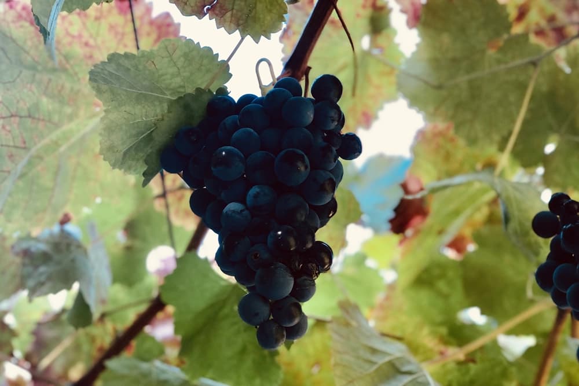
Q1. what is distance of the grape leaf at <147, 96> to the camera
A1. Approximately 38.3 centimeters.

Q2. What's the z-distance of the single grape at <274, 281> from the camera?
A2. Approximately 32.9 centimeters.

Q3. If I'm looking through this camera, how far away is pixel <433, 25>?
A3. Approximately 53.4 centimeters.

